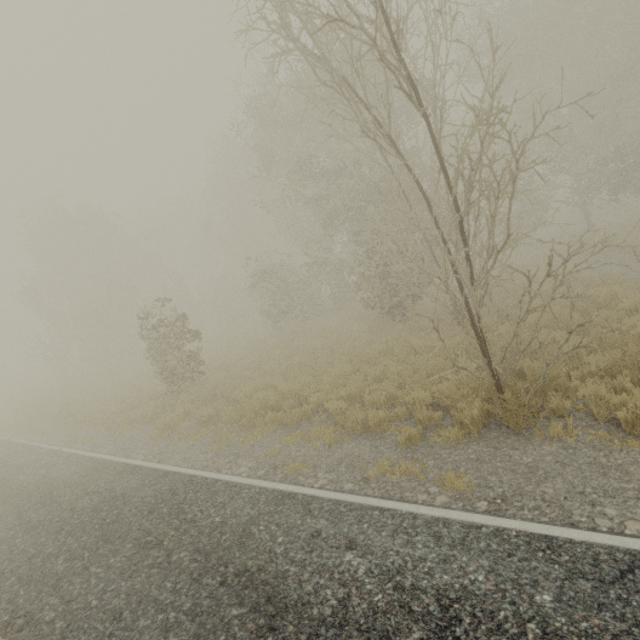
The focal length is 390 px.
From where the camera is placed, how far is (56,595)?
496 cm

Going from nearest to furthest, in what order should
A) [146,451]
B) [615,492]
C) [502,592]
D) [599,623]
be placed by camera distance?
1. [599,623]
2. [502,592]
3. [615,492]
4. [146,451]

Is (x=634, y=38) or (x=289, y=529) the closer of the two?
(x=289, y=529)

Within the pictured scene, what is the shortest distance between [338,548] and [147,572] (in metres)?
2.61

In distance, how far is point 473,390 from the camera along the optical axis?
306 inches

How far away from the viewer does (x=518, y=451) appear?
232 inches

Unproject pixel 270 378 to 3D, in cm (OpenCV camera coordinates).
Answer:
(-169, 198, 1296)

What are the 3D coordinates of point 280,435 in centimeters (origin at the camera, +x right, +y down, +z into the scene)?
(-92, 264, 877)

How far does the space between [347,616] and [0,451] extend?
15762 mm

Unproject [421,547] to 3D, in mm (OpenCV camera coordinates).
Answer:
(1107, 2517, 4326)

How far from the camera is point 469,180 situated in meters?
6.89

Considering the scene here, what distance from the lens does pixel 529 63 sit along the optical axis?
22.4 m

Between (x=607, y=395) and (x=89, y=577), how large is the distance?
7854 millimetres

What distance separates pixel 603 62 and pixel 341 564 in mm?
29382

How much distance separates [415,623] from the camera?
3448 millimetres

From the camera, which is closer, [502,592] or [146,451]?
[502,592]

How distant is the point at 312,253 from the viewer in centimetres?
1983

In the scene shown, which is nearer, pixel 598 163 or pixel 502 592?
pixel 502 592

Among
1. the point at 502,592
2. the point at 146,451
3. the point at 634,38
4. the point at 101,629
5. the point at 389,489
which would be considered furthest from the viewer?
the point at 634,38

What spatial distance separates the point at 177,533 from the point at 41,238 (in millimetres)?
34898

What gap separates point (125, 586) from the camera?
4819 mm

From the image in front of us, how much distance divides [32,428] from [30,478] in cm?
902
